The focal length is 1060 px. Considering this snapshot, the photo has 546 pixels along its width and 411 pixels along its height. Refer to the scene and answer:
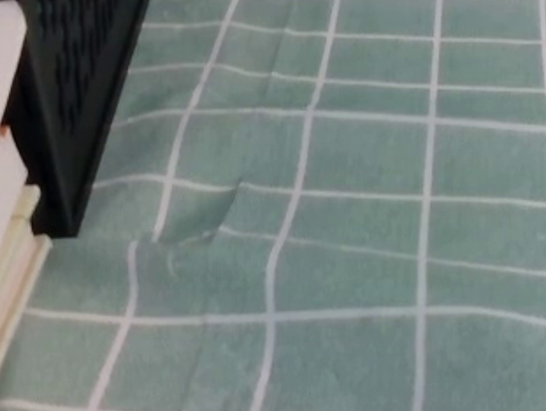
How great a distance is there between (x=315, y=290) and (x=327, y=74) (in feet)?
0.47

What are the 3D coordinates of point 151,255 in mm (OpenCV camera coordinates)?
(-41, 17, 367)

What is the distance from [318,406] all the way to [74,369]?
77mm

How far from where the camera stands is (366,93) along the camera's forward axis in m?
0.45

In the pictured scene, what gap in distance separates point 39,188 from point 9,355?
0.185 ft

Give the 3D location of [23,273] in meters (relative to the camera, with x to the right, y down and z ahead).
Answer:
(-0.081, 0.022, 0.356)

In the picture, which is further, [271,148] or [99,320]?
[271,148]

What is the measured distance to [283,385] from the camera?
0.32 metres

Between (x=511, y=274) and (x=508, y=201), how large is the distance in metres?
0.04

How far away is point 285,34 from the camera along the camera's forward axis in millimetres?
489

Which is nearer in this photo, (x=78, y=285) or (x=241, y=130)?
(x=78, y=285)

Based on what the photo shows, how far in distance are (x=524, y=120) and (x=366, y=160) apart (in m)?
0.07

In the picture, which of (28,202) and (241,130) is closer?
(28,202)

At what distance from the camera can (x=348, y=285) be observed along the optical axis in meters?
0.35

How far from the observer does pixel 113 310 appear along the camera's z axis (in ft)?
1.14

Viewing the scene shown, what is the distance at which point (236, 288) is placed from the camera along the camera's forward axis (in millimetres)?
351

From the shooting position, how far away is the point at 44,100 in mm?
340

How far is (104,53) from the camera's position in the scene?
0.43m

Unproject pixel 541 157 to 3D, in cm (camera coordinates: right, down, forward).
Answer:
(10.4, -1.9, 40.5)

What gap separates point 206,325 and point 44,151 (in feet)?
0.25

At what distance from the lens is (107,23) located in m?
0.43
